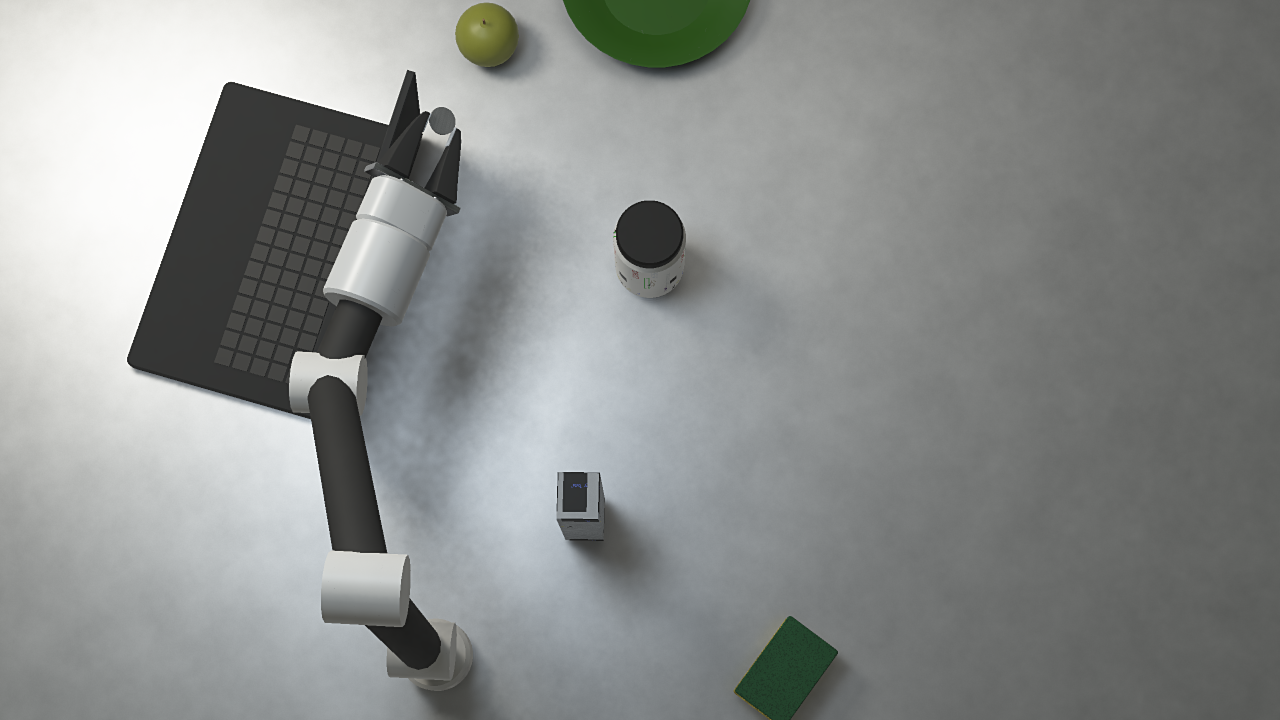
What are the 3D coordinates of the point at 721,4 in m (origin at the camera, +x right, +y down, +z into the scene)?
(0.086, -0.375, 1.895)

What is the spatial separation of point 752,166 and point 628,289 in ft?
0.613

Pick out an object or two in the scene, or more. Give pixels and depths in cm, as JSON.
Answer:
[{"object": "jar", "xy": [649, 248], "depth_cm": 172.0}, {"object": "laptop", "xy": [260, 241], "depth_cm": 184.2}]

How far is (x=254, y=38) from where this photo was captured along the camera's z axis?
6.236 feet

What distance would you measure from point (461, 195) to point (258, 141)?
0.717 ft

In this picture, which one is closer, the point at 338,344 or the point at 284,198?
the point at 338,344

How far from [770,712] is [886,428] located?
31.0cm

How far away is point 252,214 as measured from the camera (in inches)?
72.79

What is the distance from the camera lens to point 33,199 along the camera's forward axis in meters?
1.866

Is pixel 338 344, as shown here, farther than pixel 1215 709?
No

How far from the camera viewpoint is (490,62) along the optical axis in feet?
6.091

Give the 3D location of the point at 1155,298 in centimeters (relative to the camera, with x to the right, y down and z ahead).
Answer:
(52.8, -6.3, 183.8)

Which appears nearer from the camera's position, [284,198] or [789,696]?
[789,696]

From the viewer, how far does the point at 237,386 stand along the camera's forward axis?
181.2 centimetres

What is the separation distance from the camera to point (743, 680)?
1.725 metres

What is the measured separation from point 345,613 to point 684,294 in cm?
65.7

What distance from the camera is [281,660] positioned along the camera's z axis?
1768 millimetres

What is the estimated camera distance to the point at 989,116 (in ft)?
6.163
